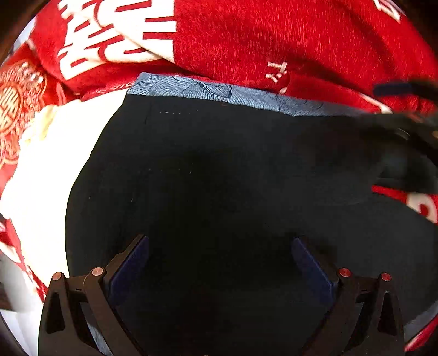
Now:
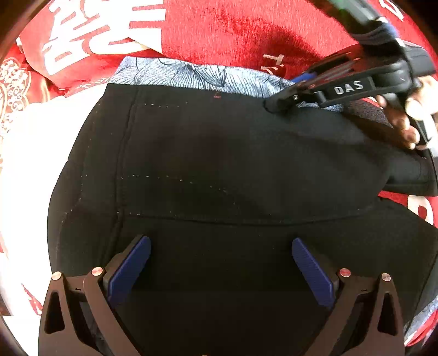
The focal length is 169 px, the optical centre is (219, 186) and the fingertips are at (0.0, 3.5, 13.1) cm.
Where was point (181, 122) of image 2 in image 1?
[191, 126]
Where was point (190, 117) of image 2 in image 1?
[199, 121]
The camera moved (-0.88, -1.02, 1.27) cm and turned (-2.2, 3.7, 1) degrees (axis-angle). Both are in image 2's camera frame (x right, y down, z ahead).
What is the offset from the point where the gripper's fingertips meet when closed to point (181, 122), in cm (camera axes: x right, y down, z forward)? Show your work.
Same point in image 1: (191, 126)
Lens distortion: small
Without the rotation = (191, 126) rotated by (2.2, -3.7, -1) degrees = (178, 118)
Shift in y = 118 - 122 = -4 px, too small to triangulate
Depth ≈ 13.7 cm
Right of the camera ≈ -3.3 cm
Down from the camera ≈ -5.5 cm
From the fingertips = (right, down, depth) - fingertips = (-3.3, -5.5, 13.7) - (0.0, 3.5, 13.1) = (-3.3, -9.0, 0.6) cm
Would the fingertips close on that exact spot? no
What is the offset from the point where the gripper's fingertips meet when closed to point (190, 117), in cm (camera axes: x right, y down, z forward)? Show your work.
Same point in image 1: (199, 121)
Lens distortion: small
Without the rotation = (199, 121) rotated by (2.2, -3.7, -1) degrees = (186, 113)
Shift in x = 186 - 190 = -4 px, too small to triangulate
Depth ≈ 14.0 cm
Right of the camera ≈ -2.6 cm
Down from the camera ≈ -6.1 cm
From the fingertips = (right, down, depth) - fingertips = (-2.6, -6.1, 14.0) - (0.0, 3.5, 13.1) = (-2.6, -9.6, 0.9) cm
Would the fingertips close on that exact spot? no
